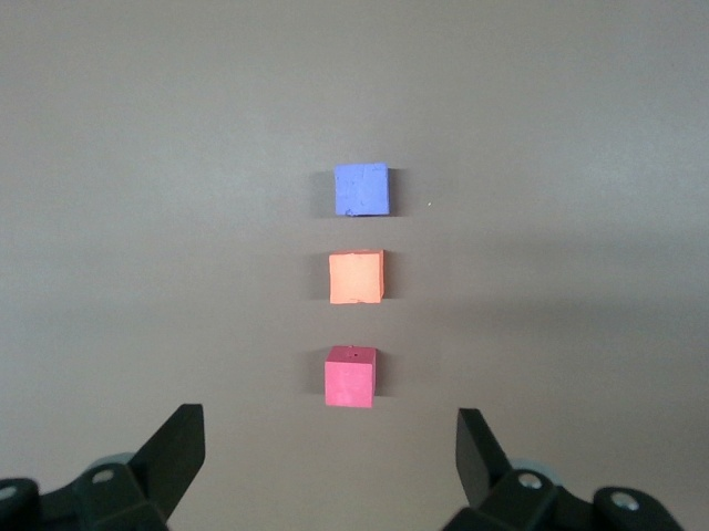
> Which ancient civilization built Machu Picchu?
The Inca
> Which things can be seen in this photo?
A blue cube, an orange cube, a pink cube and two black gripper fingers on a grey surface.
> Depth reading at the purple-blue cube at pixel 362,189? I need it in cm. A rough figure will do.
From the look of it, the purple-blue cube at pixel 362,189 is 50 cm from the camera.
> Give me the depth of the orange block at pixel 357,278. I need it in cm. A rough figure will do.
Measured from the camera, the orange block at pixel 357,278 is 52 cm away.
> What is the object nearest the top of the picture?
A blue cube
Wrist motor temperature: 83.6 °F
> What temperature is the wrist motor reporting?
83.6 °F
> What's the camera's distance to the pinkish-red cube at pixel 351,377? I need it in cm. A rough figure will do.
From where the picture was taken, the pinkish-red cube at pixel 351,377 is about 54 cm away.
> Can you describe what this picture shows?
Three colored cubes sit in a column on a plain grey surface, with the two black fingers of a gripper at the bottom of the view.
